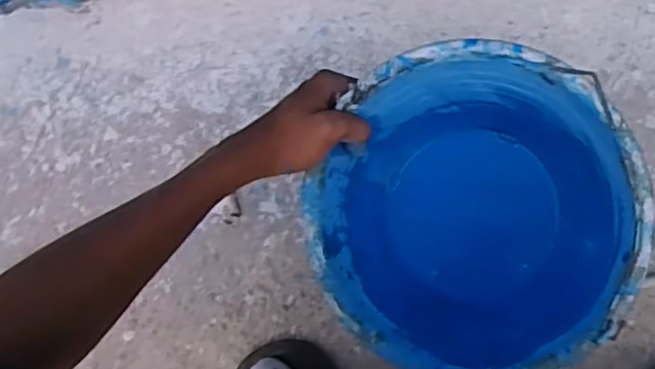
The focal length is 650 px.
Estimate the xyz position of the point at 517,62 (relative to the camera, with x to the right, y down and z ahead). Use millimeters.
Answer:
(140, -89, 472)

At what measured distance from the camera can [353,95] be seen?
486 mm

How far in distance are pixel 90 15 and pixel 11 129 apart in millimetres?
151

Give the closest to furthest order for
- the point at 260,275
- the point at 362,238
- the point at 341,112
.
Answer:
1. the point at 341,112
2. the point at 362,238
3. the point at 260,275

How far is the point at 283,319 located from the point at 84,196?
0.815 feet

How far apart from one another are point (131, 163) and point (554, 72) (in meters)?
0.442

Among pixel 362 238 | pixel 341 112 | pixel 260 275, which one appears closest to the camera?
pixel 341 112

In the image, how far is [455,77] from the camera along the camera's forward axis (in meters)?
0.510

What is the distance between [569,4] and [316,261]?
348 millimetres

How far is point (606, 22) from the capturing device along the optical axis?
598 mm

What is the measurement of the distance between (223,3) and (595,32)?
0.367 m

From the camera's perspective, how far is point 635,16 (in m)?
0.592

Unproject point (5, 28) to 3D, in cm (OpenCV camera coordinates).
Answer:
(-33.8, -16.4, 73.0)

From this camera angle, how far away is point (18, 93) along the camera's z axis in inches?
28.72

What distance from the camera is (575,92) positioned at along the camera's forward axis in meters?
0.462

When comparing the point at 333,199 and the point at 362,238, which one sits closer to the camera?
the point at 333,199

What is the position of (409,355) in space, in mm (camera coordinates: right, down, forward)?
(63, 130, 491)

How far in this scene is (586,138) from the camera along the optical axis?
1.599 ft

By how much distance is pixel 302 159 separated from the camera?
48.3 cm

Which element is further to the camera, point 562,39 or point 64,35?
point 64,35

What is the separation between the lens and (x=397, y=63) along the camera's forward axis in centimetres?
49.0

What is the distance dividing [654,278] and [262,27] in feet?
1.478
